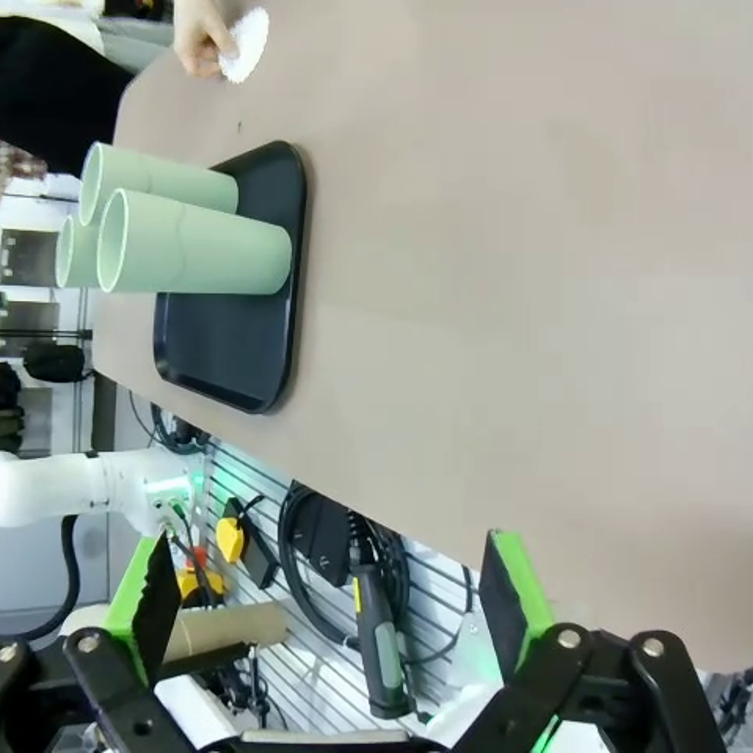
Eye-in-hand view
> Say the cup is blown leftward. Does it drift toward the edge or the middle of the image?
The edge
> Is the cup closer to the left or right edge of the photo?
Left
